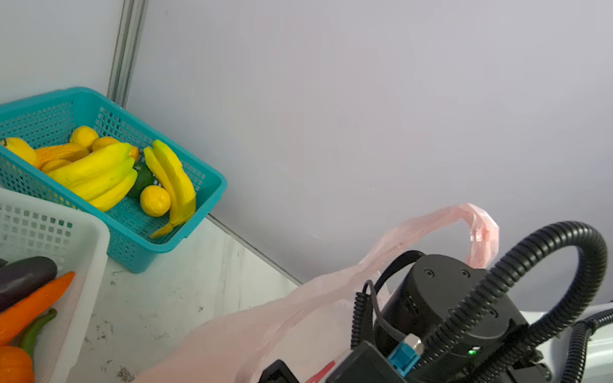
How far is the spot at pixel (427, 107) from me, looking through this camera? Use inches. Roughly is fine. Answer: Estimated at 24 inches.
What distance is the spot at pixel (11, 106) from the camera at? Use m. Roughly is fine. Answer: The spot at pixel (11, 106) sits about 0.51 metres away.
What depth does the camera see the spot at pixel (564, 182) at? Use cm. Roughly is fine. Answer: Estimated at 60 centimetres.
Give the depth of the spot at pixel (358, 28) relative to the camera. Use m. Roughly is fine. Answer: 0.59 metres or so.
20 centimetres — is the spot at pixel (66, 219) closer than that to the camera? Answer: no
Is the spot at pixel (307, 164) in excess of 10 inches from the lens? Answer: yes
